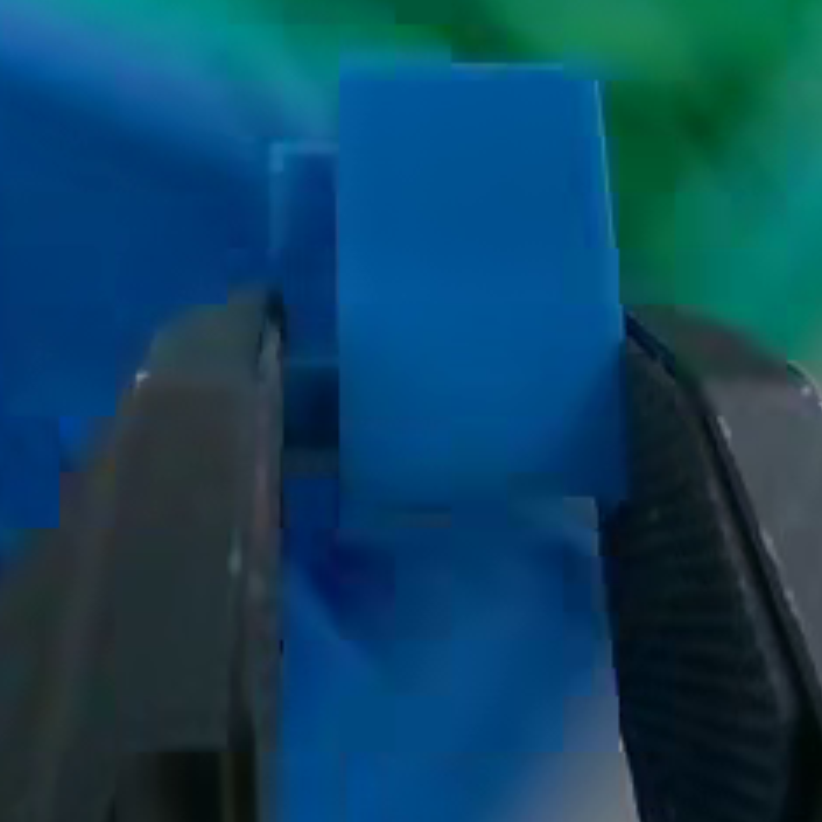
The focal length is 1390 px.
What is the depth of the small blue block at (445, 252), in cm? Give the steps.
Actual size ≈ 2.9 cm
Endpoints: (428, 60), (469, 506)
Size in the image = √((469 - 428)² + (506 - 60)²) = 448 px
Depth = focal length × actual size / size in the image = 1390 × 2.9 / 448 = 9.0 cm
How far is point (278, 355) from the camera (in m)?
0.085
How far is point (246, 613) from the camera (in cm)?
6.2
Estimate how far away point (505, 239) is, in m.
0.088
